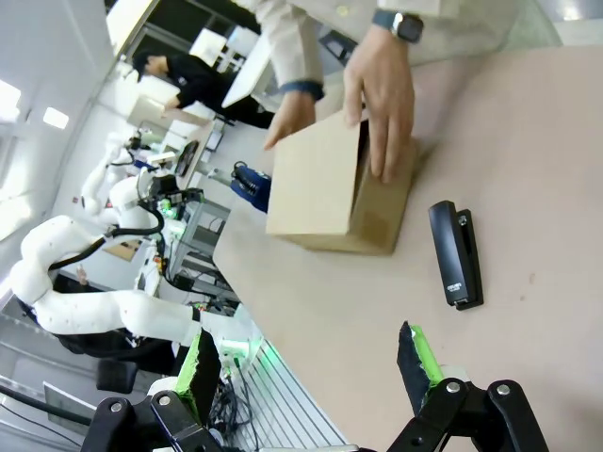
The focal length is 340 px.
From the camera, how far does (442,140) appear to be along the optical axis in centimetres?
45.6

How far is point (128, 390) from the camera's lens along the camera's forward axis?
2.642 metres

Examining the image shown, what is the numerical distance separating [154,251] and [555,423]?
2990mm

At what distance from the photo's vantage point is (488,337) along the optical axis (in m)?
0.308

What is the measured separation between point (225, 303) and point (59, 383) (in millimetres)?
2301

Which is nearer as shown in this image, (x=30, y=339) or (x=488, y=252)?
(x=488, y=252)

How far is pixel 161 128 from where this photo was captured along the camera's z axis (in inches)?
219.55

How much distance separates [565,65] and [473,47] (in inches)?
8.20

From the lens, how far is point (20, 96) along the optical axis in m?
2.135

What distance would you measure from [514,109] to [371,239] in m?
0.261

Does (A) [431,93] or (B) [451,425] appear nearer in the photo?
(B) [451,425]

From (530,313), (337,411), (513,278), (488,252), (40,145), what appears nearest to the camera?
(530,313)

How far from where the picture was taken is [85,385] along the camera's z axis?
9.937 ft

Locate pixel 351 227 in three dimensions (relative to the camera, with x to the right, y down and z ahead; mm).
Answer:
(62, -10, 424)

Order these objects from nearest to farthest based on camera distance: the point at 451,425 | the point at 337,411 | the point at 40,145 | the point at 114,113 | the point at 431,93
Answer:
the point at 451,425, the point at 337,411, the point at 431,93, the point at 40,145, the point at 114,113

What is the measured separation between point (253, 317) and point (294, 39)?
58.9 centimetres

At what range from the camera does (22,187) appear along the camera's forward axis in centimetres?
319.4

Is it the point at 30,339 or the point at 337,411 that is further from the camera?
the point at 30,339

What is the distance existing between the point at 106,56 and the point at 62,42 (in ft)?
6.684

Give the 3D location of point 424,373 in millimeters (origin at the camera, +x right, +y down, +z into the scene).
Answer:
(46, 52, 116)

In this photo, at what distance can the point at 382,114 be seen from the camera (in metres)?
0.395

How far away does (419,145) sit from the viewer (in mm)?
494

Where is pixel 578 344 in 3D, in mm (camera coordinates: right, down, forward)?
(248, 98, 223)
